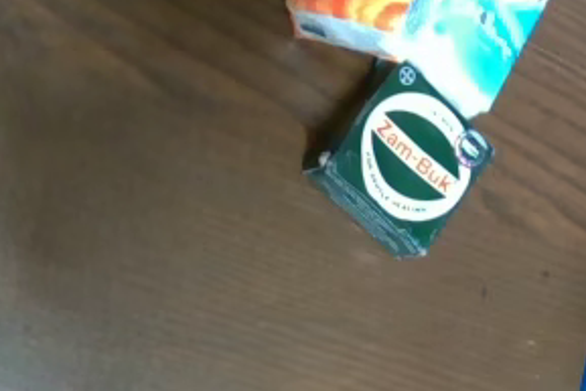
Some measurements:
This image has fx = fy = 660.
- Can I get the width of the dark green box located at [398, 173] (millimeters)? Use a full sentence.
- Side to side, the width of the dark green box located at [398, 173] is about 61 mm.
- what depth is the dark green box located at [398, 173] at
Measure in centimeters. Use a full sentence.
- The distance from the camera to the dark green box located at [398, 173] is 28.5 cm.
